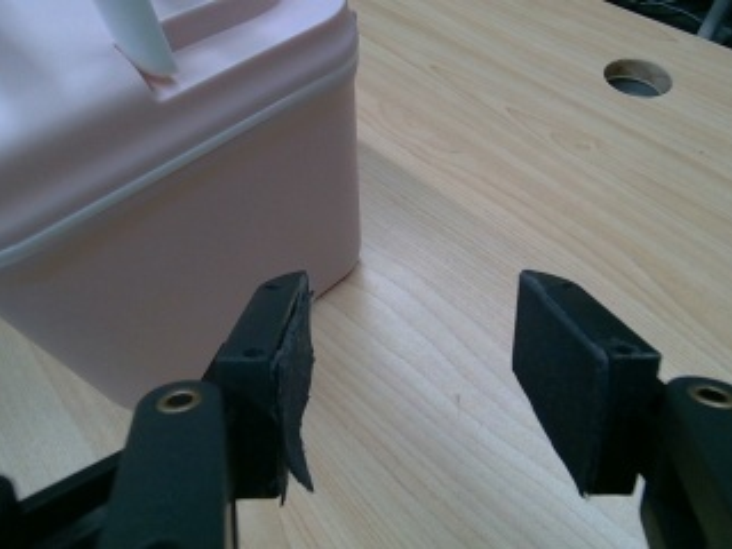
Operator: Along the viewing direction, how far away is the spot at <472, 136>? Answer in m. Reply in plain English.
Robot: Looking through the camera, the spot at <472, 136> is about 0.343 m away.
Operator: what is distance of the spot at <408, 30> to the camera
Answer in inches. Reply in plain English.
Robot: The distance from the camera to the spot at <408, 30> is 16.6 in.
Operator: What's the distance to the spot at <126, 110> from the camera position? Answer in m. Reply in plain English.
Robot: The z-distance from the camera to the spot at <126, 110> is 0.135 m.
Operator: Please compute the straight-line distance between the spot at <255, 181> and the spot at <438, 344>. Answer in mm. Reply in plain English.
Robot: The 3D distance between the spot at <255, 181> and the spot at <438, 344> comes to 127 mm.
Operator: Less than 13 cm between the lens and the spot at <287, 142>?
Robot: No
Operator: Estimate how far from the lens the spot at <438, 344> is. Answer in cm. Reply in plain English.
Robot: In camera coordinates, the spot at <438, 344> has a depth of 25.3 cm.
